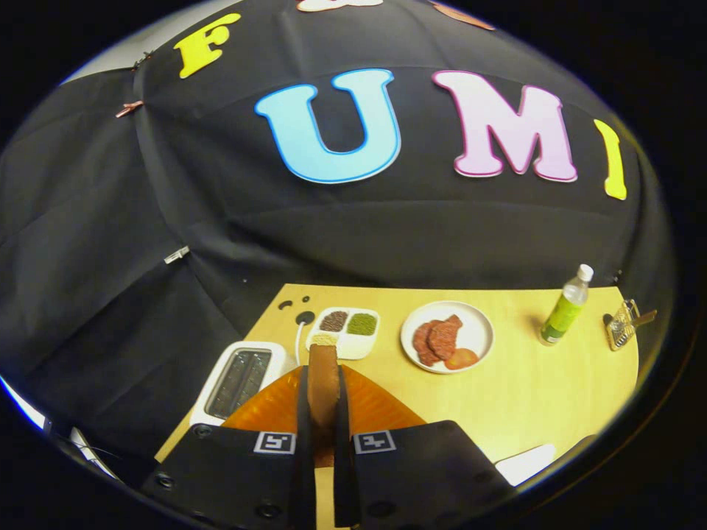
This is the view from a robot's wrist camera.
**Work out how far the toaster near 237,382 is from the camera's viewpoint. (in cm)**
about 27.0 cm

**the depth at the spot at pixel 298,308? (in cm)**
about 63.7 cm

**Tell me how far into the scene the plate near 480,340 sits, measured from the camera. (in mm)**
about 437 mm

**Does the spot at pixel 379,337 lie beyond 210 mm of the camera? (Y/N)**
Y

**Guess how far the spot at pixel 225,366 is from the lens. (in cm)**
about 29.5 cm

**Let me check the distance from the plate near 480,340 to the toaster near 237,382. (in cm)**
about 46.2 cm

